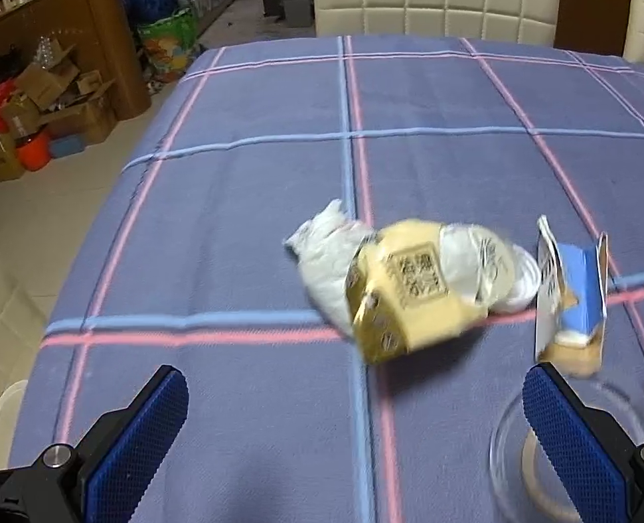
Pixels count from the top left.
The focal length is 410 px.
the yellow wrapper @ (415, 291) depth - 0.156 m.
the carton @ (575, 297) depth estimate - 0.164 m.
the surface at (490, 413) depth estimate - 0.159 m.
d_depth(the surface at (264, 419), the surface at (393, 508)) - 0.030 m.
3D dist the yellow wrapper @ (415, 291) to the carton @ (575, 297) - 0.081 m.
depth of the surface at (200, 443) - 0.163 m.
